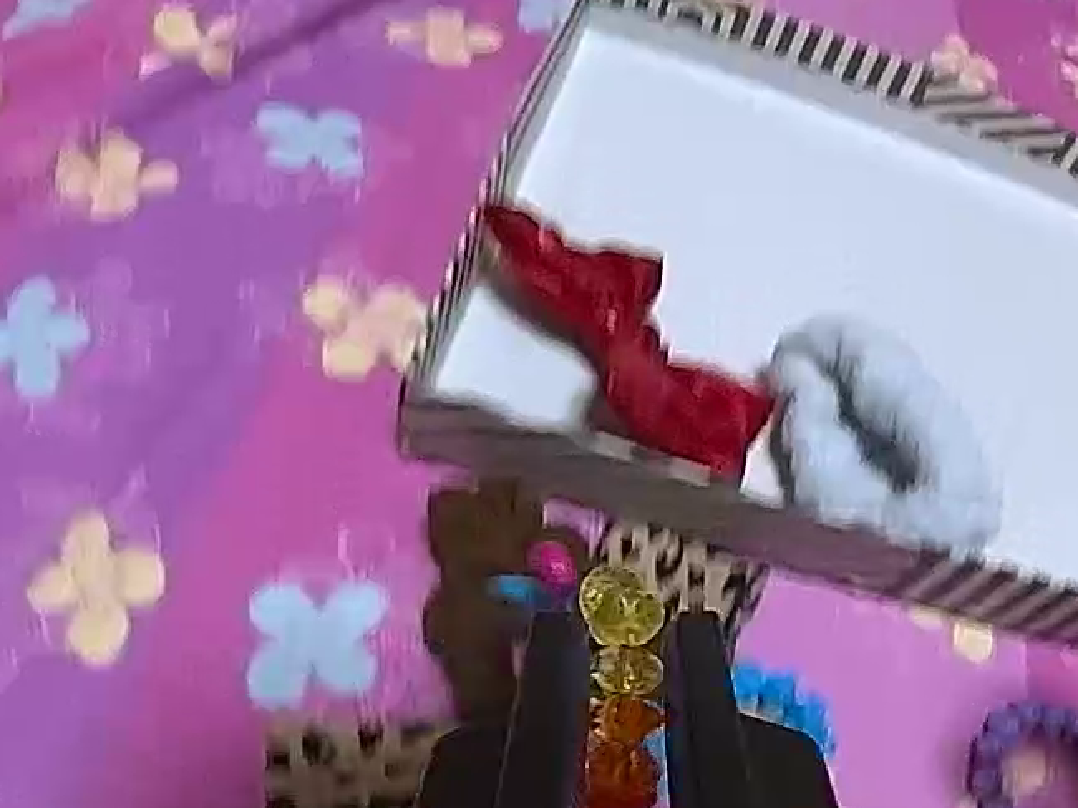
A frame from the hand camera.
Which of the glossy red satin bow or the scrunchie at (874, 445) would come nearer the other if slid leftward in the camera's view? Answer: The scrunchie.
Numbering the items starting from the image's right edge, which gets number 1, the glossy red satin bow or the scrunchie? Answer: The scrunchie.
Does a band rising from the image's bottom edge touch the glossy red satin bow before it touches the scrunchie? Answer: No.
